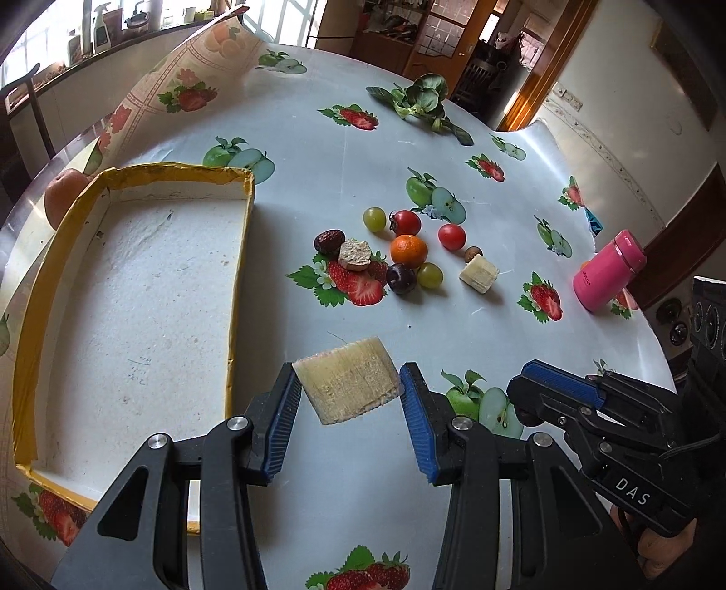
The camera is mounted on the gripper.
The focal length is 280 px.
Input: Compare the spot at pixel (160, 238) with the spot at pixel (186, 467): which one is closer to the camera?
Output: spot at pixel (186, 467)
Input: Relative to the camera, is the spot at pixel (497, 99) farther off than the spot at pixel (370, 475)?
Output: Yes.
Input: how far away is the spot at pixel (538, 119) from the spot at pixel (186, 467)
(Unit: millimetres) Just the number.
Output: 767
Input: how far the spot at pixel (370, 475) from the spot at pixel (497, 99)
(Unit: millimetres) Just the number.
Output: 3166
